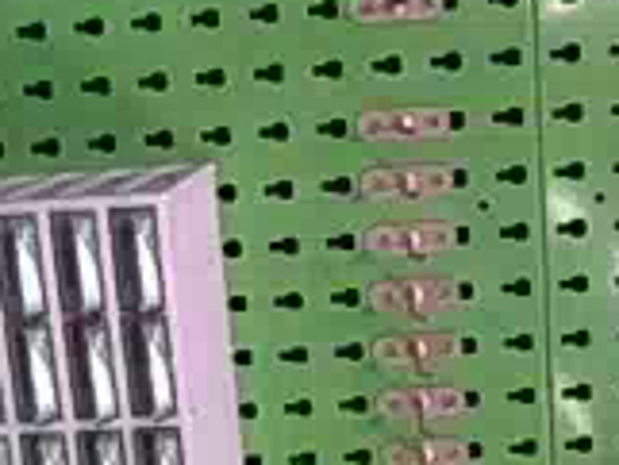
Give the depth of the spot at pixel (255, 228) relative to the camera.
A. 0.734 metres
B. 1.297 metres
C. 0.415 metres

A

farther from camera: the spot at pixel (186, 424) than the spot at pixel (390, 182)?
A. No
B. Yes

A

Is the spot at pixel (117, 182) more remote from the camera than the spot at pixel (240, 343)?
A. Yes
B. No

B

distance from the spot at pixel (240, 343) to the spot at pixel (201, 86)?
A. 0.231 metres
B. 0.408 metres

A

